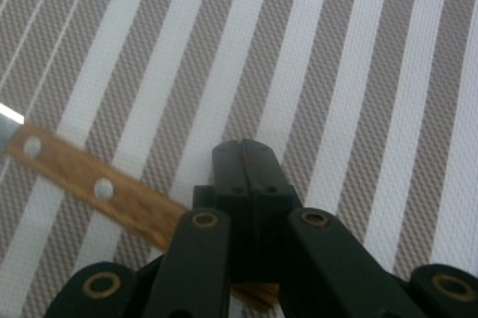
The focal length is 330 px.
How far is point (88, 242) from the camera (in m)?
0.11
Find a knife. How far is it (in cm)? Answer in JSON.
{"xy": [135, 205], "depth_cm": 10.8}
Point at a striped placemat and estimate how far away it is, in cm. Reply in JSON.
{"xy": [348, 64], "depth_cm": 12.2}
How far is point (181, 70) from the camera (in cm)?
12.0
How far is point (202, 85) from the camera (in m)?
0.12
